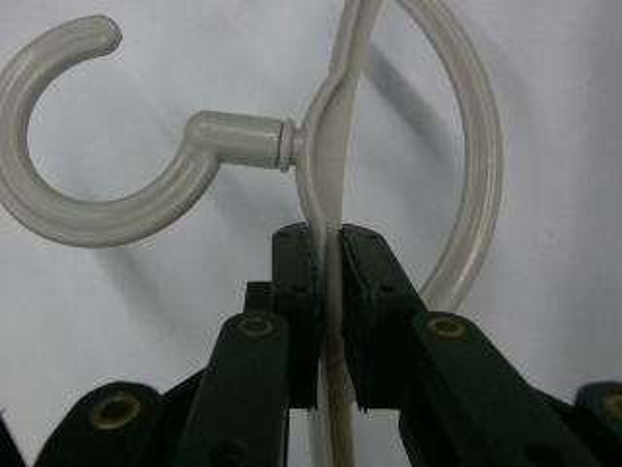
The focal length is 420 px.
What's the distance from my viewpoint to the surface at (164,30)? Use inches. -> 6.5
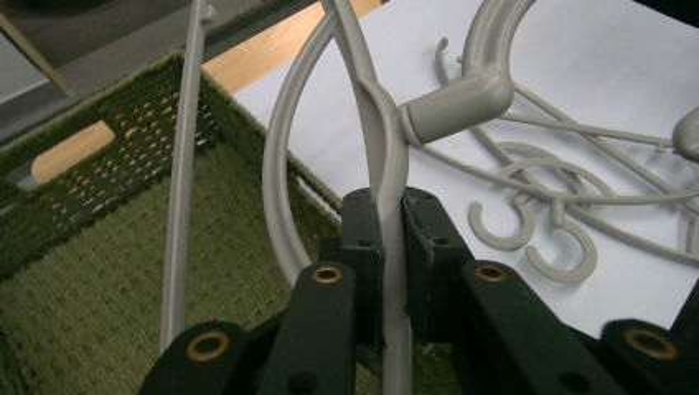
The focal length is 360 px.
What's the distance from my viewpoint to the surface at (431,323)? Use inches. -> 2.9
